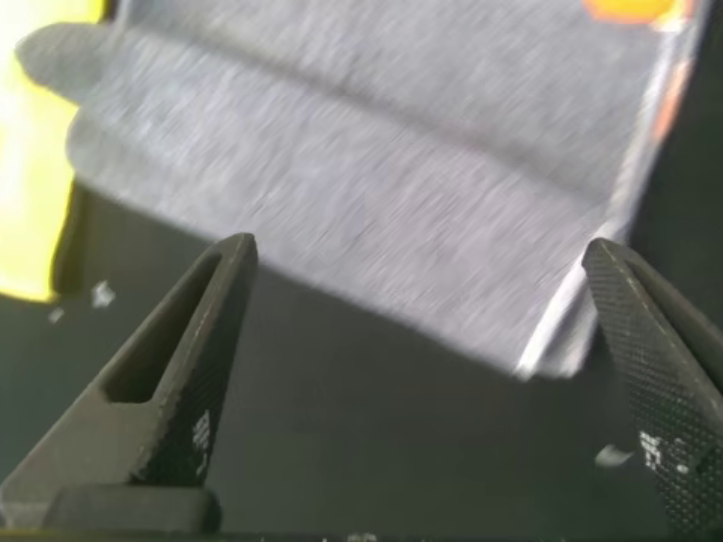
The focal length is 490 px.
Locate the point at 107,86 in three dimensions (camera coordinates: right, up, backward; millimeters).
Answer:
(-157, 115, -311)

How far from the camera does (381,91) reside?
0.809 ft

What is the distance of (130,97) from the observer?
304 millimetres

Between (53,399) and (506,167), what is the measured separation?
337 mm

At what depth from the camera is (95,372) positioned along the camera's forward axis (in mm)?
332

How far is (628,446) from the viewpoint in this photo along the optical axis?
198 mm

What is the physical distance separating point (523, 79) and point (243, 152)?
153mm

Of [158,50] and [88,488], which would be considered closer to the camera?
[88,488]

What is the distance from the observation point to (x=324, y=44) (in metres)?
0.260

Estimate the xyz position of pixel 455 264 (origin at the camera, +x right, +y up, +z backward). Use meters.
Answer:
(0.045, 0.003, -0.229)

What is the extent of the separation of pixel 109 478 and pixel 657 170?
0.218 metres

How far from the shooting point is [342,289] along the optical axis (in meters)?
0.254

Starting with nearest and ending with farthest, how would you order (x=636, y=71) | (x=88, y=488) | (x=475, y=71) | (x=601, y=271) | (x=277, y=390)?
(x=88, y=488) < (x=601, y=271) < (x=636, y=71) < (x=475, y=71) < (x=277, y=390)

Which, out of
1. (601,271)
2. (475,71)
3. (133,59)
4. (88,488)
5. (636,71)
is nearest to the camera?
(88,488)

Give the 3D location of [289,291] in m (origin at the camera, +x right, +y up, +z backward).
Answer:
(-0.039, -0.011, -0.274)

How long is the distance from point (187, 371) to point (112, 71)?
0.953 feet

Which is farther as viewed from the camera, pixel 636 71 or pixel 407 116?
pixel 407 116

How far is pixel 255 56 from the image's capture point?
0.278m

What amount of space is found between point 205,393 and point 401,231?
0.523ft

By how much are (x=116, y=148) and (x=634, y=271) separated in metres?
0.302

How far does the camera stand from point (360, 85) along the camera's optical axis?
251mm

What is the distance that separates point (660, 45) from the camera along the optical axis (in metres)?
0.198

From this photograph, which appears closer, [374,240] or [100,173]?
[374,240]
